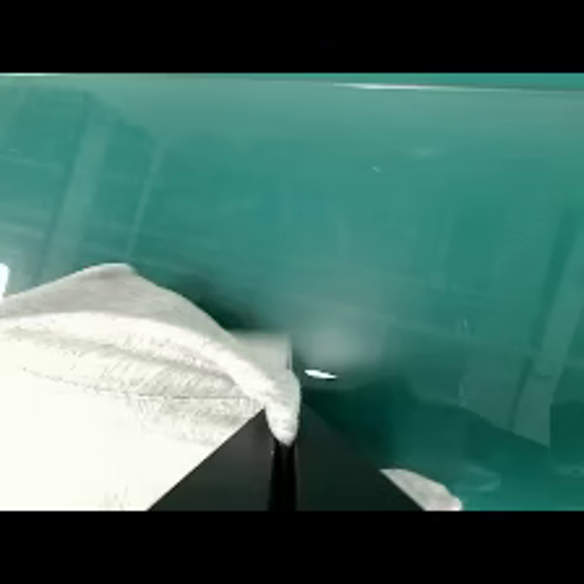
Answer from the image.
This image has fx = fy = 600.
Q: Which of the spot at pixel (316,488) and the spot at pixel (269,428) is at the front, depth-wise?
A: the spot at pixel (316,488)
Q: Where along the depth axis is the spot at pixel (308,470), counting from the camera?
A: approx. 12.0 cm
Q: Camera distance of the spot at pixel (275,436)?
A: approx. 14.0 cm
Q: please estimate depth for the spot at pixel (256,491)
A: approx. 11.3 cm
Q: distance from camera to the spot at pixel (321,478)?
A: approx. 11.6 cm
